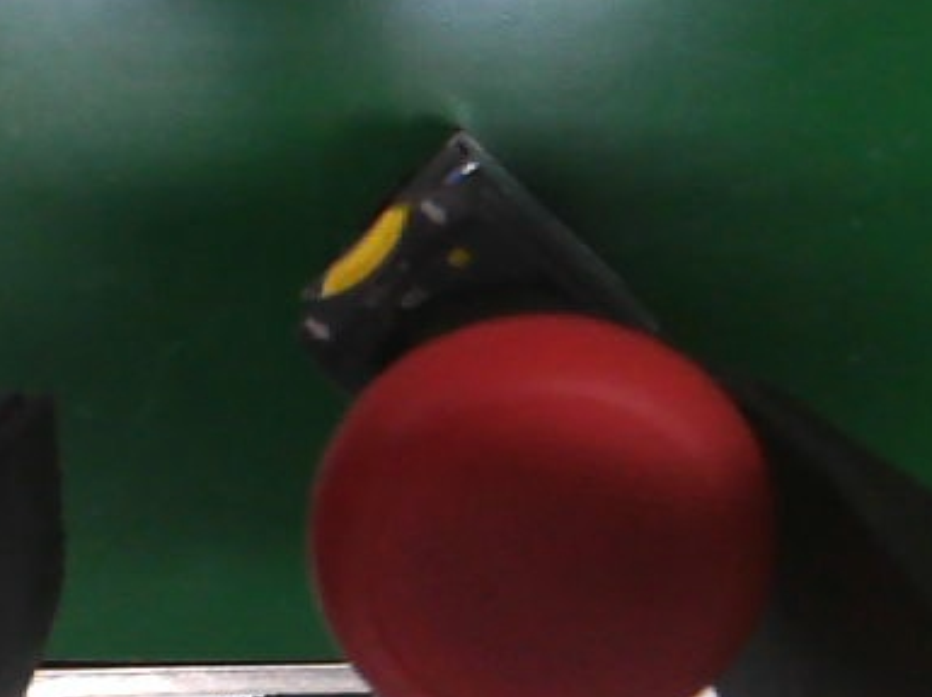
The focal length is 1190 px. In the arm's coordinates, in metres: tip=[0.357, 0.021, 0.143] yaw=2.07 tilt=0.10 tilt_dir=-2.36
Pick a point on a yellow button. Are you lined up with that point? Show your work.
Yellow button: pixel (371, 250)
Where the gripper would land: (361, 534)
Offset right in the picture ≈ 0.000 m
Offset up in the picture ≈ 0.019 m
Picture right, in the arm's axes = (cos(yaw), sin(yaw)) = (cos(2.07), sin(2.07)) = (-0.479, 0.878)
Picture up, in the arm's axes = (-sin(yaw), cos(yaw)) = (-0.878, -0.479)
Move = offset right × picture right + offset up × picture up = 0.000 × (-0.479, 0.878) + 0.019 × (-0.878, -0.479) = (-0.017, -0.009) m
Goal = tip + move = (0.357, 0.021) + (-0.017, -0.009) = (0.340, 0.012) m
Distance to move = √((-0.017)² + (-0.009)²) = 0.019 m
Lined up (within 0.02 m)? 0.019 < 0.02, so yes
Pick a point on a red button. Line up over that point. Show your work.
Red button: pixel (543, 523)
Where the gripper would land: (361, 534)
Offset right in the picture ≈ 0.016 m
Offset up in the picture ≈ 0.012 m
Picture right, in the arm's axes = (cos(yaw), sin(yaw)) = (cos(2.07), sin(2.07)) = (-0.479, 0.878)
Picture up, in the arm's axes = (-sin(yaw), cos(yaw)) = (-0.878, -0.479)
Move = offset right × picture right + offset up × picture up = 0.016 × (-0.479, 0.878) + 0.012 × (-0.878, -0.479) = (-0.018, 0.008) m
Goal = tip + move = (0.357, 0.021) + (-0.018, 0.008) = (0.339, 0.029) m
Distance to move = √((-0.018)² + 0.008²) = 0.01970 m
Lined up before the move (within 0.02 m)? 0.01970 < 0.02, so yes
